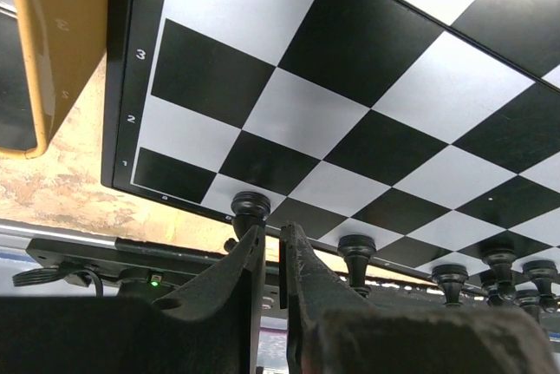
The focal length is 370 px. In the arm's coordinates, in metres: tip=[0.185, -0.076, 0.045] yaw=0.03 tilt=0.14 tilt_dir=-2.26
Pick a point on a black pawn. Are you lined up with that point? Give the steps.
Black pawn: at (250, 206)
Spot straight below the gripper: (283, 192)
Gap right in the picture ≈ -0.014 m
Gap up in the picture ≈ -0.009 m
Picture right, in the arm's axes = (cos(yaw), sin(yaw)) = (cos(0.03), sin(0.03)) = (1.000, 0.030)
Picture up, in the arm's axes = (-sin(yaw), cos(yaw)) = (-0.030, 1.000)
Move = gap right × picture right + gap up × picture up = -0.014 × (1.000, 0.030) + (-0.009) × (-0.030, 1.000) = (-0.014, -0.009) m
New position = tip + move = (0.185, -0.076) + (-0.014, -0.009) = (0.171, -0.085) m
Distance to move = √((-0.014)² + (-0.009)²) = 0.017 m
Lined up (within 0.02 m)? 0.017 < 0.02, so yes
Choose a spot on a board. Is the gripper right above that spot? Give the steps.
Board: at (120, 62)
Spot straight below the gripper: (283, 192)
Gap right in the picture ≈ -0.047 m
Gap up in the picture ≈ 0.064 m
Picture right, in the arm's axes = (cos(yaw), sin(yaw)) = (cos(0.03), sin(0.03)) = (1.000, 0.030)
Picture up, in the arm's axes = (-sin(yaw), cos(yaw)) = (-0.030, 1.000)
Move = gap right × picture right + gap up × picture up = -0.047 × (1.000, 0.030) + 0.064 × (-0.030, 1.000) = (-0.049, 0.063) m
New position = tip + move = (0.185, -0.076) + (-0.049, 0.063) = (0.136, -0.013) m
Distance to move = √((-0.049)² + 0.063²) = 0.080 m
Lined up (within 0.02 m)? 0.080 ≥ 0.02, so no
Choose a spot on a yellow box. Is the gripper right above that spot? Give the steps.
Yellow box: at (55, 44)
Spot straight below the gripper: (283, 192)
Gap right in the picture ≈ -0.040 m
Gap up in the picture ≈ 0.089 m
Picture right, in the arm's axes = (cos(yaw), sin(yaw)) = (cos(0.03), sin(0.03)) = (1.000, 0.030)
Picture up, in the arm's axes = (-sin(yaw), cos(yaw)) = (-0.030, 1.000)
Move = gap right × picture right + gap up × picture up = -0.040 × (1.000, 0.030) + 0.089 × (-0.030, 1.000) = (-0.043, 0.088) m
New position = tip + move = (0.185, -0.076) + (-0.043, 0.088) = (0.142, 0.012) m
Distance to move = √((-0.043)² + 0.088²) = 0.098 m
Lined up (within 0.02 m)? 0.098 ≥ 0.02, so no
